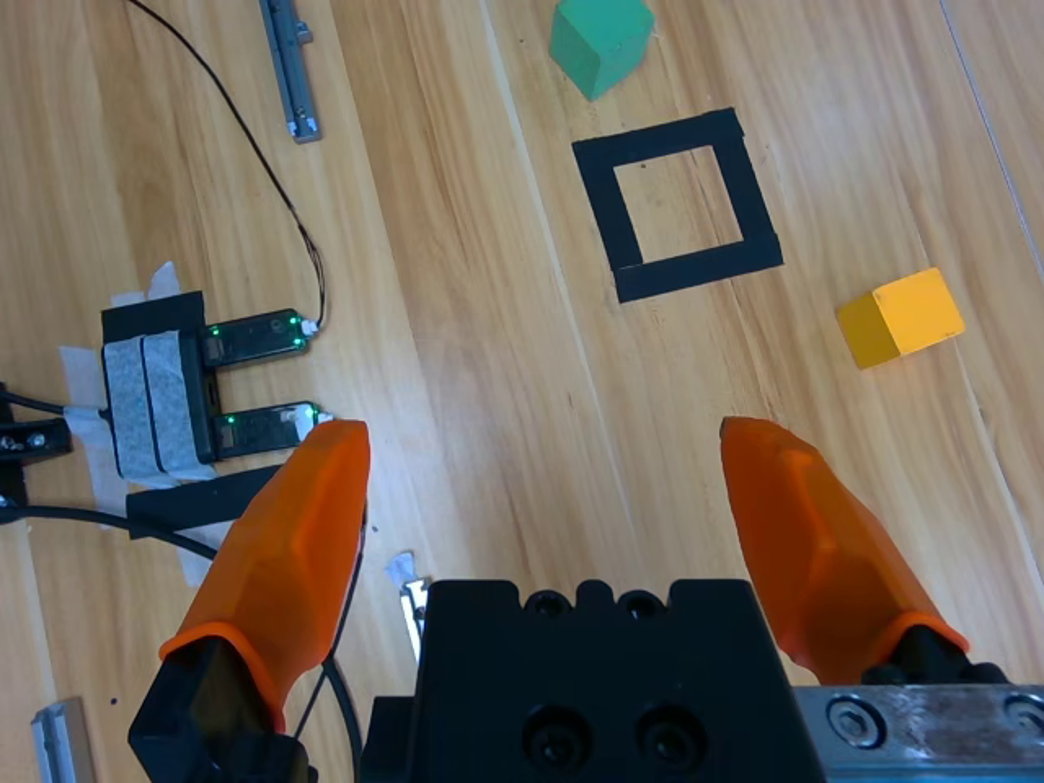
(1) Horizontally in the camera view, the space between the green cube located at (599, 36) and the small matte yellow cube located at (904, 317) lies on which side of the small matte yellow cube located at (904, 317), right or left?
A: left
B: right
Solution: A: left
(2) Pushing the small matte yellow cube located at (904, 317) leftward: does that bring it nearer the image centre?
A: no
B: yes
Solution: B: yes
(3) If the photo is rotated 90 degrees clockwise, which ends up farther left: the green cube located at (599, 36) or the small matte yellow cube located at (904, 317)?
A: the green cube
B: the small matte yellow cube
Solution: B: the small matte yellow cube
